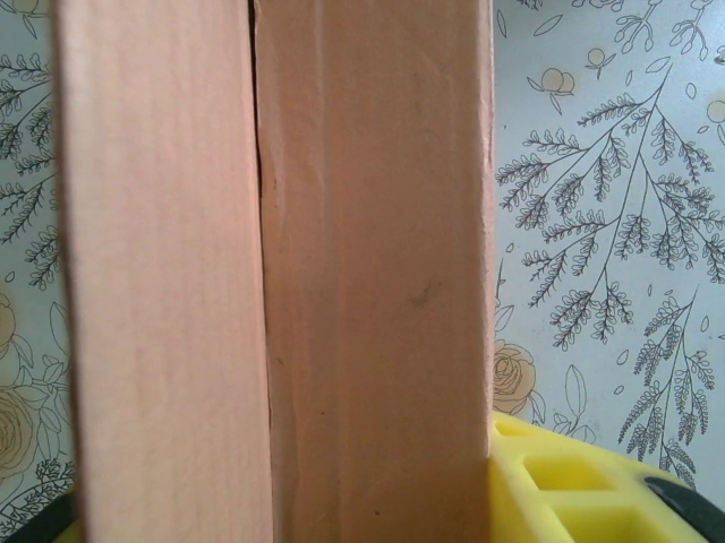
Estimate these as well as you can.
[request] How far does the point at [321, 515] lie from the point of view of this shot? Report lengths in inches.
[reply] I'd say 2.9 in.
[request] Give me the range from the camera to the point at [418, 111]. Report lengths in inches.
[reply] 2.7 in from the camera.
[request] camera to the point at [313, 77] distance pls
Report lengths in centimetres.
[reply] I'd say 6.9 cm.
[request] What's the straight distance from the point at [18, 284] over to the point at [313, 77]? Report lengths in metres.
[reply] It's about 0.159 m.
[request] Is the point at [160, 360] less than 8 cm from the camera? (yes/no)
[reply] Yes
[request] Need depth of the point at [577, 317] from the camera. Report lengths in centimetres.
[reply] About 17.6 cm from the camera.
